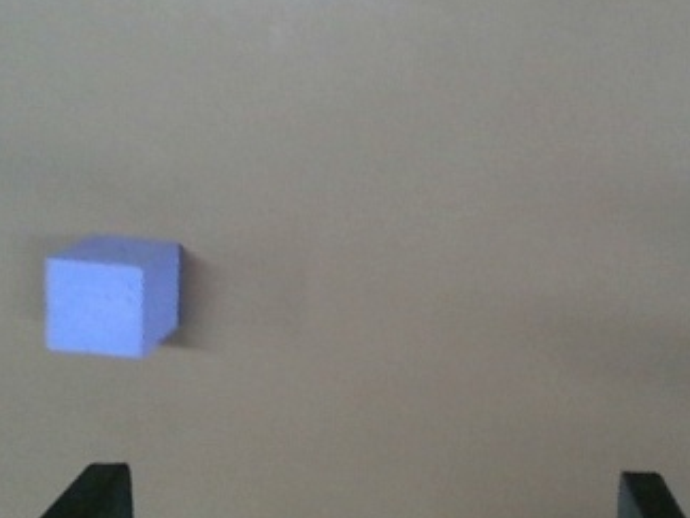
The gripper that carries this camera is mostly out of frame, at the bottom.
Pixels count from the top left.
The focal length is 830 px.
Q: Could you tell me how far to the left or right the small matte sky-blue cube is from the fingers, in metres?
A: 0.182 meters left
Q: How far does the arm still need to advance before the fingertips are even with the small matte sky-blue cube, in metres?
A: 0.334 meters
